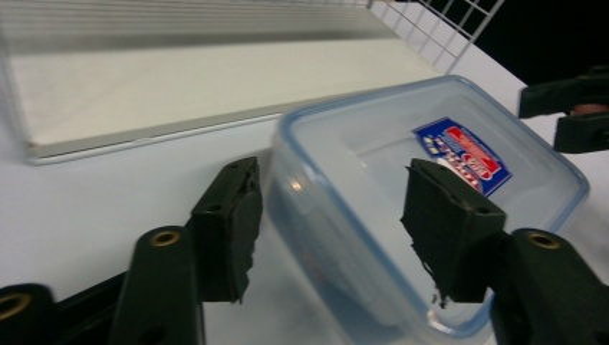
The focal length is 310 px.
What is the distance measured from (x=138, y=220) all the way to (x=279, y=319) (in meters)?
0.092

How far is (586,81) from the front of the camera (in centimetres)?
22.6

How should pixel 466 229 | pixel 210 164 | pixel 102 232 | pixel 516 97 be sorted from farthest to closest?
pixel 516 97 > pixel 210 164 > pixel 102 232 > pixel 466 229

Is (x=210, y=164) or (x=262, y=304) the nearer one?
(x=262, y=304)

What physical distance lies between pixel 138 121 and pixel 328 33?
0.232 m

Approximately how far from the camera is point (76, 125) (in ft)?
0.571

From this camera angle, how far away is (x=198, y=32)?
0.871 feet

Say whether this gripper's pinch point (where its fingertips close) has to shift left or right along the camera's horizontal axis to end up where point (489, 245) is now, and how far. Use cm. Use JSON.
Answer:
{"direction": "right", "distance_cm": 3.4}

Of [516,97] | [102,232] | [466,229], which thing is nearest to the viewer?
[466,229]

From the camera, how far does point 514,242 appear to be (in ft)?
0.219

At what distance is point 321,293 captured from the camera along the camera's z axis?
17.1cm

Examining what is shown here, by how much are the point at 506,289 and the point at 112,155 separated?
202 mm

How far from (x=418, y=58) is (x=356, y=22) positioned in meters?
0.089

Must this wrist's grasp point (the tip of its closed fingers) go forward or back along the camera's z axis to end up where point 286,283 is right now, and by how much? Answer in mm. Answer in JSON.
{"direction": "forward", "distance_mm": 61}

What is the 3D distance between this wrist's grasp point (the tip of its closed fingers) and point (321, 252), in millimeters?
59

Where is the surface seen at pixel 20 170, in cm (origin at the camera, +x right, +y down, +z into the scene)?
(-15.1, -0.1, 16.5)

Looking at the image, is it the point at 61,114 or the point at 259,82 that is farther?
the point at 259,82

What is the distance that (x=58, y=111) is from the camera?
0.576ft

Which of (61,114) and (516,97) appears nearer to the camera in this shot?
(61,114)

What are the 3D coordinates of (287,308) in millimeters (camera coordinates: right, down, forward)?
(-9, 72, 164)

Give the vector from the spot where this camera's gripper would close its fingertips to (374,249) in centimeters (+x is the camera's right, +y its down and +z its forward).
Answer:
(1.8, 2.8, 1.1)

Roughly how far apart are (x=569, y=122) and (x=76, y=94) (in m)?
0.299

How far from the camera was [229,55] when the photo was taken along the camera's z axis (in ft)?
0.848

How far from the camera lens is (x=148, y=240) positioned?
69 mm

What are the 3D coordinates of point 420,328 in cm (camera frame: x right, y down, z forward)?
(4.4, 5.9, 11.8)

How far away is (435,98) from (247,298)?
17.8 cm

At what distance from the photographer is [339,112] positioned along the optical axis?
17.3cm
